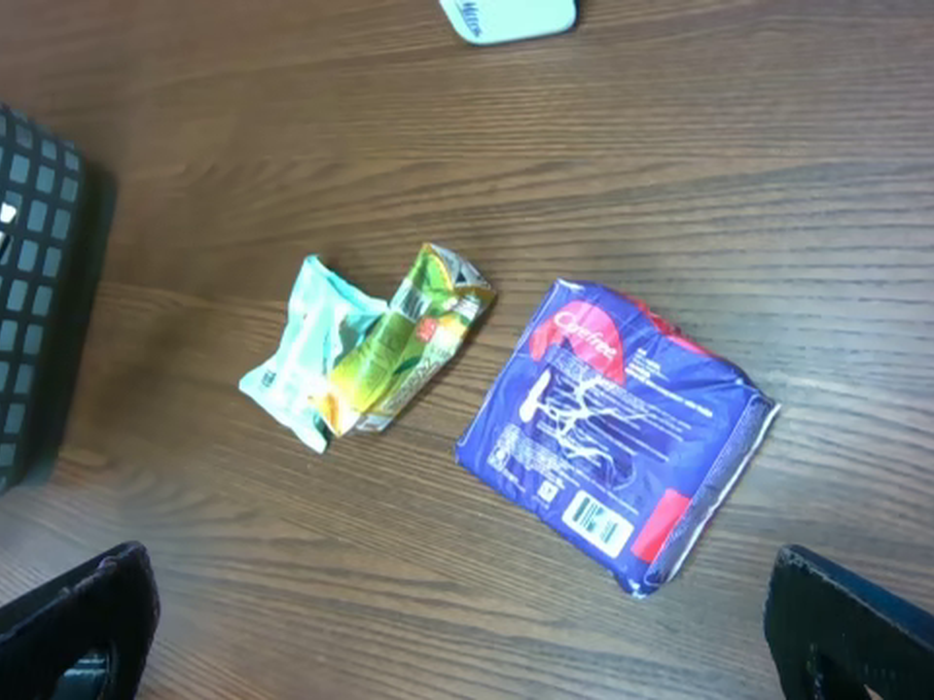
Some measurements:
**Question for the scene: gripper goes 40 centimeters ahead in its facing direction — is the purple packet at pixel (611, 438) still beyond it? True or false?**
False.

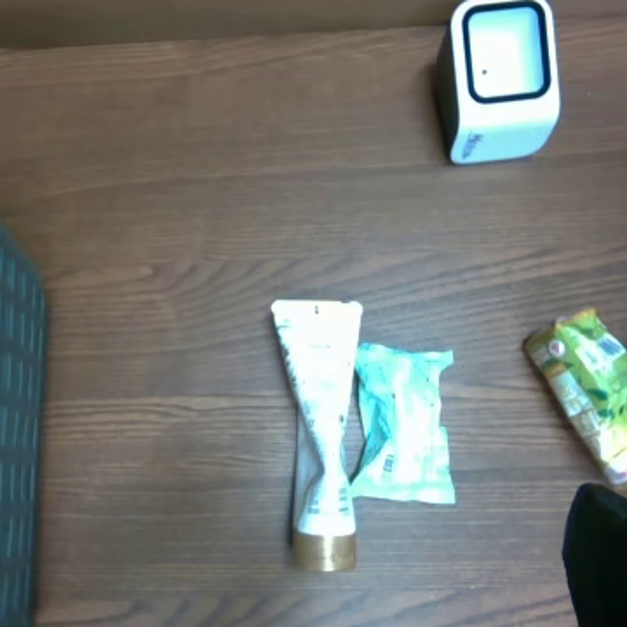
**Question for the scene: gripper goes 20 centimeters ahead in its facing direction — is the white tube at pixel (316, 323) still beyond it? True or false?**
True.

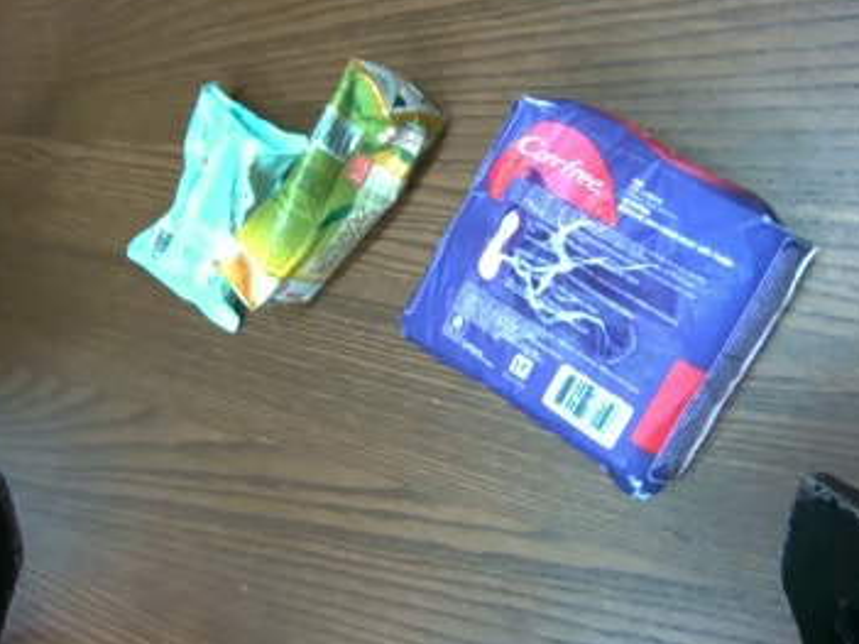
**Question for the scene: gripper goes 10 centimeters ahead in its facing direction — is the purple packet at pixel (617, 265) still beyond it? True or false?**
True.

